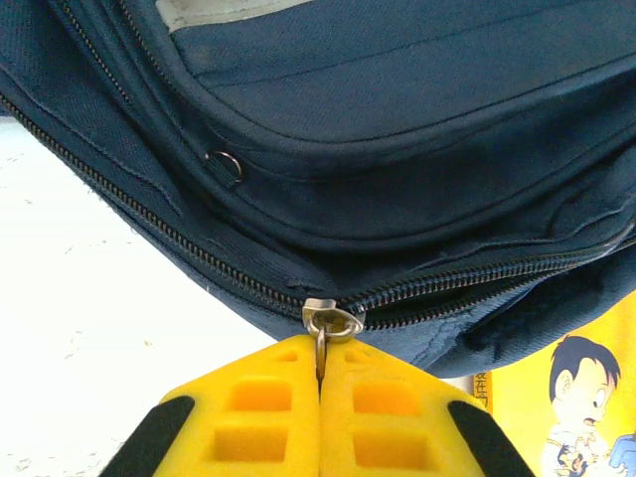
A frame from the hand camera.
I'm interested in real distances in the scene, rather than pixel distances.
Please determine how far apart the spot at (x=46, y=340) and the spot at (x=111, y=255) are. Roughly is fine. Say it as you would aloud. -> Thirty-nine millimetres
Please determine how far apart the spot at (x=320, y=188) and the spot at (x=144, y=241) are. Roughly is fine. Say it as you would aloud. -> Eighty-two millimetres
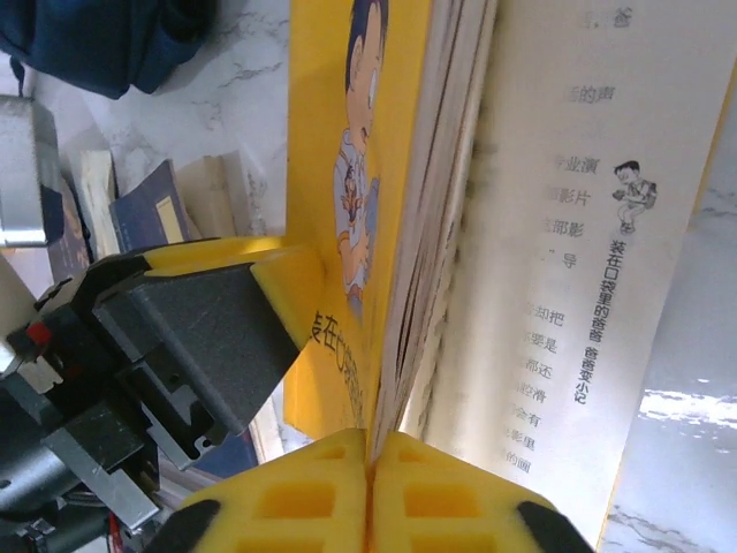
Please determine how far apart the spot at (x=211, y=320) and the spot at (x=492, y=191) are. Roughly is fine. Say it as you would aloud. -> Ninety-six millimetres
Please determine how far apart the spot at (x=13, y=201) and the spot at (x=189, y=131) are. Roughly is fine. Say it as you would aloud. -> One hundred thirty-three millimetres
